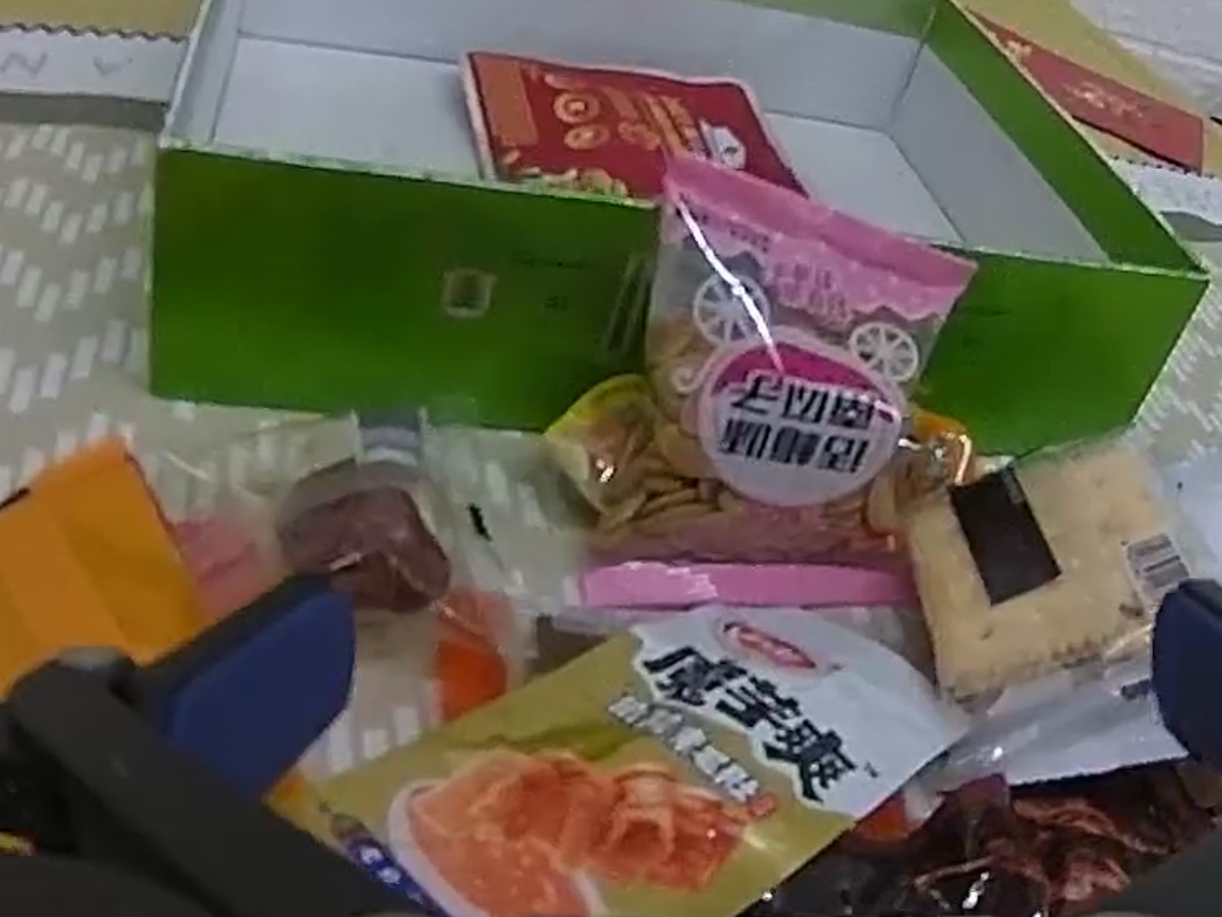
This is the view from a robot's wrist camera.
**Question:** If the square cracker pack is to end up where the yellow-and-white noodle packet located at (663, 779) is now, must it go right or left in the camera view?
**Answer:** left

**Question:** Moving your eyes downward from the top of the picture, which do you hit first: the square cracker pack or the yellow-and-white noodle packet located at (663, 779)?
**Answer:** the square cracker pack

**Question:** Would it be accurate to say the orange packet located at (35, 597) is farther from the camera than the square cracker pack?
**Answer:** no

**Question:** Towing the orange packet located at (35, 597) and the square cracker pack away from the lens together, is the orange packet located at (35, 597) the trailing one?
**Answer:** yes

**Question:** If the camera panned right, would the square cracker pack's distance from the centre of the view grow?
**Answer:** no

